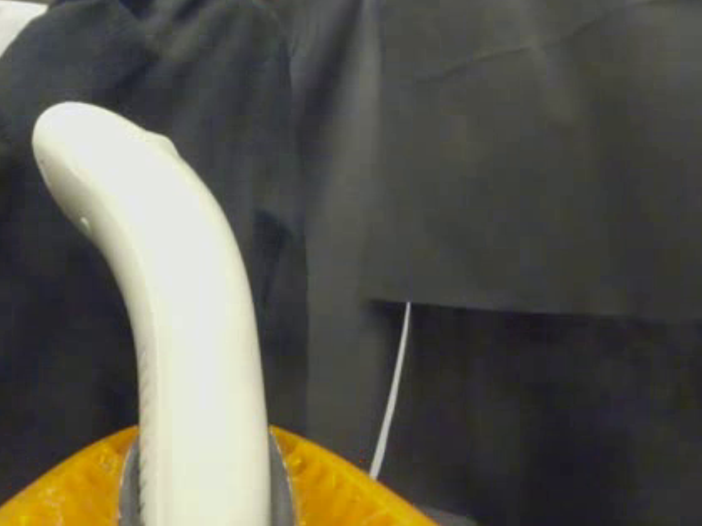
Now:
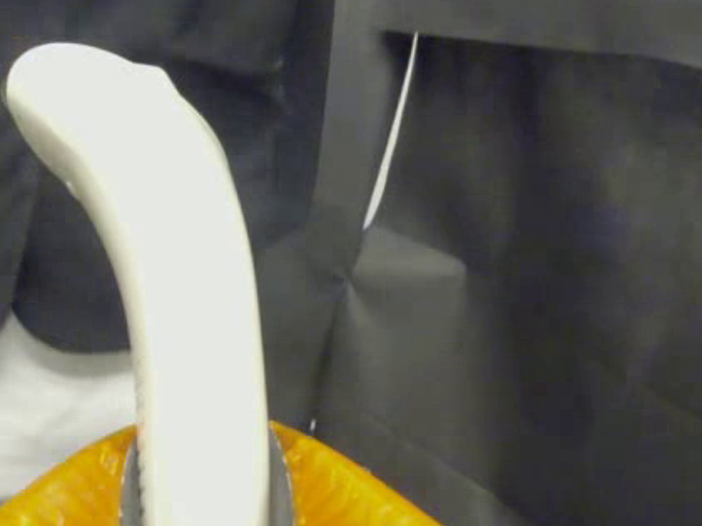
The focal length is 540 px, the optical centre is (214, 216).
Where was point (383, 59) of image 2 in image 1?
[373, 329]
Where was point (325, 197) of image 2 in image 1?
hidden
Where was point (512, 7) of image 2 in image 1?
[522, 266]
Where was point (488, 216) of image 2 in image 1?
[501, 493]
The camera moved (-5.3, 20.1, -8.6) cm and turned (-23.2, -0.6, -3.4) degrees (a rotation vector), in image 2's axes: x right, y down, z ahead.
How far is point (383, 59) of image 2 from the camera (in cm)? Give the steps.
In image 1: (373, 329)
Lens distortion: too large to triangulate
Estimated depth ≈ 91.3 cm
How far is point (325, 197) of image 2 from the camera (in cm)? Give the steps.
In image 1: hidden, so can't triangulate
Estimated depth ≈ 97.6 cm
